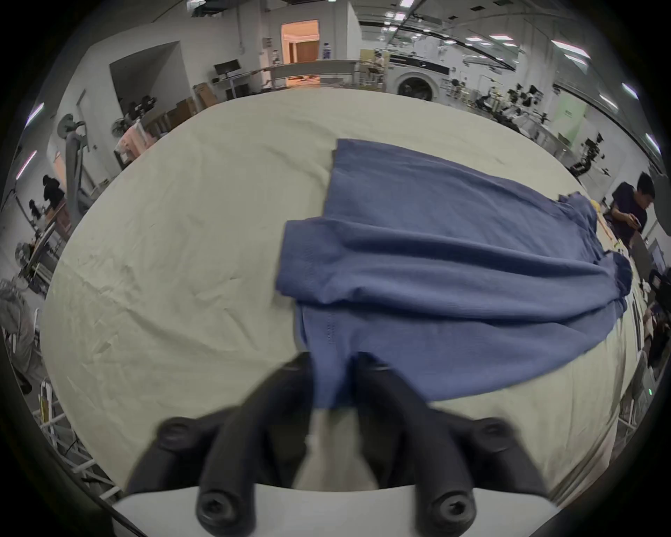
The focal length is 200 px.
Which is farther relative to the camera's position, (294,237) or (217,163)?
(217,163)

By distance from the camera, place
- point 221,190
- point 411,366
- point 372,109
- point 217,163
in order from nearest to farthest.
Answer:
point 411,366 < point 221,190 < point 217,163 < point 372,109

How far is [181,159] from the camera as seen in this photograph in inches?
10.17

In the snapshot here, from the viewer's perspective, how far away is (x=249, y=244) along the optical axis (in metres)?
0.153

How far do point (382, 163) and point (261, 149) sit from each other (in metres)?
0.170

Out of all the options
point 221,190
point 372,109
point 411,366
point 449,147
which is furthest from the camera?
point 372,109

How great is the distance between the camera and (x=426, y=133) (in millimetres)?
298

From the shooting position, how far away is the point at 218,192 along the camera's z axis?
190 millimetres

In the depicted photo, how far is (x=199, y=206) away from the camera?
0.179m

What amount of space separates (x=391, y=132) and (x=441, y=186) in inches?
6.41

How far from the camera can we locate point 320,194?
18.5 centimetres

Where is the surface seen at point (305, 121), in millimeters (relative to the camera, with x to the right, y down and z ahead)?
(-58, -282, 307)

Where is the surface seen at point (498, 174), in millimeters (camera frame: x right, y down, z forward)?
(278, -162, 238)

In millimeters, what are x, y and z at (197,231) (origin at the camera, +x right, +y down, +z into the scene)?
(-135, -36, 161)

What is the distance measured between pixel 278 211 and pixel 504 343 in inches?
10.64

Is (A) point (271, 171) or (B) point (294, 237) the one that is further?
(A) point (271, 171)

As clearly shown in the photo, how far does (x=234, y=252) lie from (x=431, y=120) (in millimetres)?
514

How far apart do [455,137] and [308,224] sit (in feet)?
1.284

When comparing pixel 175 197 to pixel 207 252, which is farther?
pixel 175 197

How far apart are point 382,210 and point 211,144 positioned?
1.119 feet

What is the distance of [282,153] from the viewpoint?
0.747ft

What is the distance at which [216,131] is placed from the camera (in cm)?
31.9

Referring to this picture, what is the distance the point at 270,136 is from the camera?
26.7 cm
